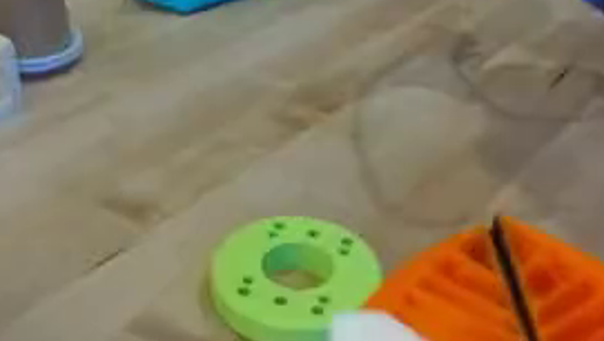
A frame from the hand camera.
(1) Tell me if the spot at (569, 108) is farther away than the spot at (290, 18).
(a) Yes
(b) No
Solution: b
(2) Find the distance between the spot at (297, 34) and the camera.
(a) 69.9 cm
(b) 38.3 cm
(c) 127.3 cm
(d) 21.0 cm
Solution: a
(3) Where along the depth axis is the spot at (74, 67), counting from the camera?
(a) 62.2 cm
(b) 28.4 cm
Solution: a
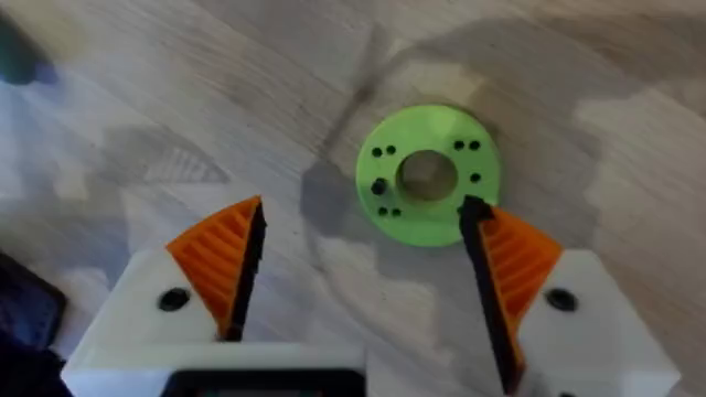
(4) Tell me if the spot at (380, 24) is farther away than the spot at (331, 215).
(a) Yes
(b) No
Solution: b
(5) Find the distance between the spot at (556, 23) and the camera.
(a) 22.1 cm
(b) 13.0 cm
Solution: a
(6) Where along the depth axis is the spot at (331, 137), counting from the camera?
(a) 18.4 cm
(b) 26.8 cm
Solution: b
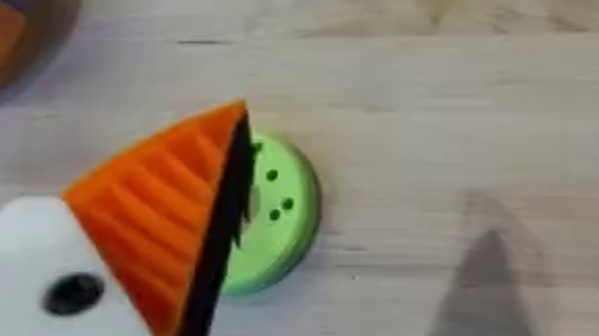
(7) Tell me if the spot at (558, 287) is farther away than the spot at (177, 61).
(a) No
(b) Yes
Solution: a
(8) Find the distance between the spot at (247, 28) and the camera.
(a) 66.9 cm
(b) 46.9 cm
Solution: b
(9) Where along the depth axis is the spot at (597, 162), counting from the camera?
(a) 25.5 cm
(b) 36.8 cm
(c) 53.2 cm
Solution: b
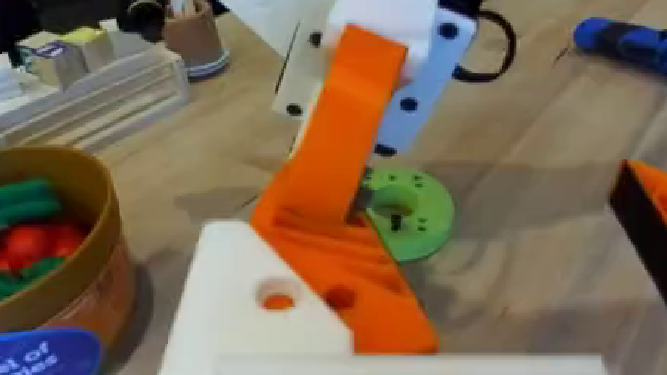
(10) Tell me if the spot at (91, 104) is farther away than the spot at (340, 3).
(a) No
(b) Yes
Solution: b
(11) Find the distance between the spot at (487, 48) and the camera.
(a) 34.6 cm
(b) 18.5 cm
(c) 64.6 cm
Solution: c
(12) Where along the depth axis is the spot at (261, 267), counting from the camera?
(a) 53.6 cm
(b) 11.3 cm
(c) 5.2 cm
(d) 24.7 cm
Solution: b
